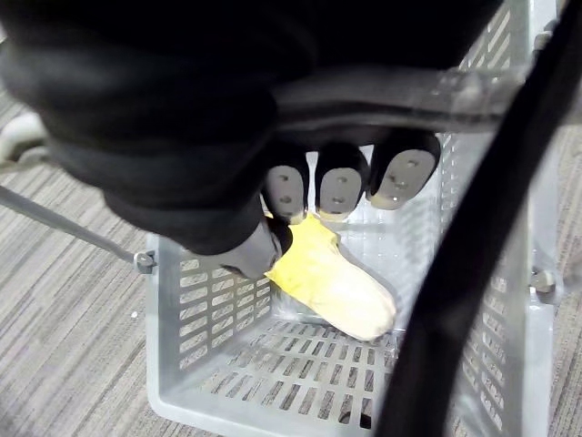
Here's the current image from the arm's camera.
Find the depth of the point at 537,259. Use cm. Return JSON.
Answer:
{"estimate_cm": 12.7}
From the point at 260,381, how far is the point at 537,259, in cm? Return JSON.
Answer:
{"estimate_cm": 21.6}
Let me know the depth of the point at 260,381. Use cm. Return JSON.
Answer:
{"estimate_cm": 24.1}
